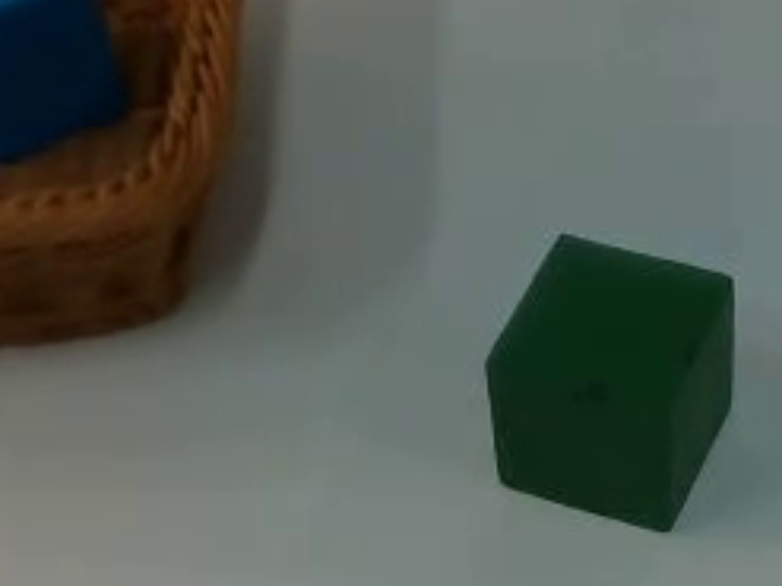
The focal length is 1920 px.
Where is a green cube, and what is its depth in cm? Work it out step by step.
Location: (609, 369)
Opposite edges: (576, 505), (643, 254)
Apparent size = √((643 - 576)² + (505 - 254)²) = 260 px
Real size ≈ 6.6 cm
Distance = focal length × real size / apparent size = 1920 × 6.6 / 260 = 48.7 cm
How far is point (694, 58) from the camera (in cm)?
62.0
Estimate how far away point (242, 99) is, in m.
0.611
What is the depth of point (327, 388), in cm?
53.0
